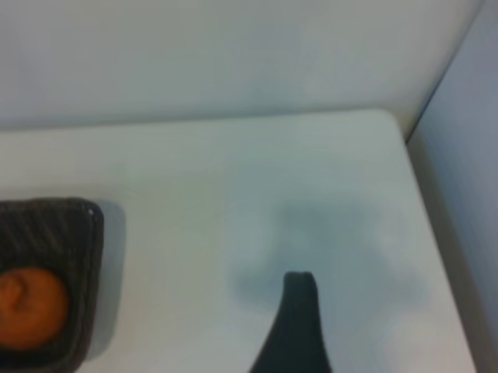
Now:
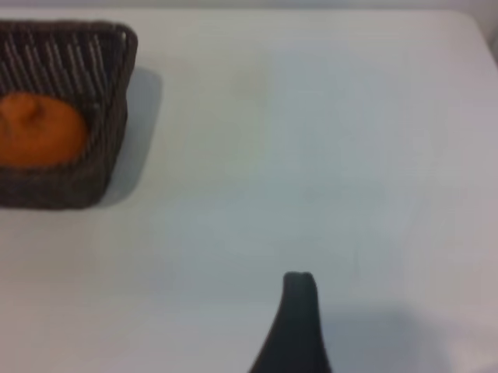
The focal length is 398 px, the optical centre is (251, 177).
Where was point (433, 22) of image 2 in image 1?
[372, 118]
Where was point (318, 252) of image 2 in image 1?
out of view
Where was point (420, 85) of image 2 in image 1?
[361, 196]
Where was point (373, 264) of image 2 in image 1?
out of view
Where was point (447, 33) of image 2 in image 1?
[384, 131]
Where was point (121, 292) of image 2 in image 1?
out of view
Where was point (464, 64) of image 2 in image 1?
[398, 169]
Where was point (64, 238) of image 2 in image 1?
out of view
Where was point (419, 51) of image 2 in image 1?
[359, 155]
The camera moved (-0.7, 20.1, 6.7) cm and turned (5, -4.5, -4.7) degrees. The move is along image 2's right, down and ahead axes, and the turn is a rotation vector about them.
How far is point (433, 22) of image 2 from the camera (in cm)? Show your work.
Match in image 1: (372, 118)
Lens distortion: small
With the camera's turn undone = (372, 118) rotated by (-5, 4.5, 4.7) degrees = (409, 164)
Disparity in y = 164 - 22 = 142 px
Pixels from centre = 164 - 177 = -13 px
Depth = (focal length * move down - pixels from centre * move ahead) / disparity = (398 * 20.1 - (-13) * 6.7) / 142 = (7999.8 - (-87.1)) / 142 = 8086.9 / 142 = 56.9 cm
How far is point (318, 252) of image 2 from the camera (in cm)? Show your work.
Match in image 1: out of view, so can't triangulate
Depth by eye ≈ 35.3 cm
